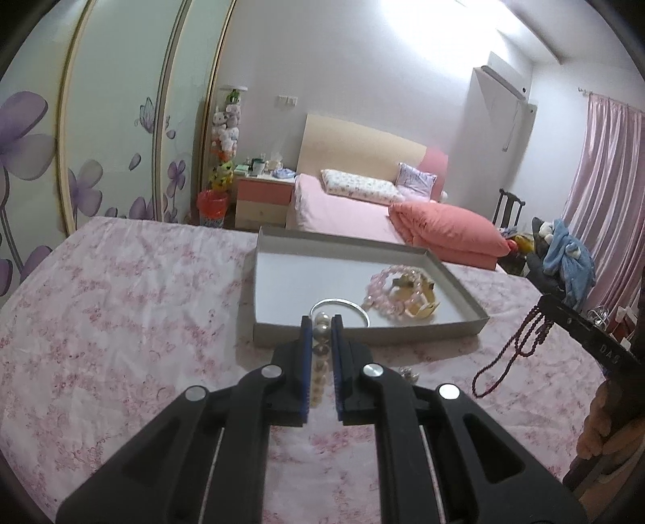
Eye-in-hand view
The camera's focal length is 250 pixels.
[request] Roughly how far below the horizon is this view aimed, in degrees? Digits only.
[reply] 30
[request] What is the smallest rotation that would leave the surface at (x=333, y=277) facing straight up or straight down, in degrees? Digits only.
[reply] 0
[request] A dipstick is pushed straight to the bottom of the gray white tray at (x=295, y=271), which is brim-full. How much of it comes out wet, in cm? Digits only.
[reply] 3
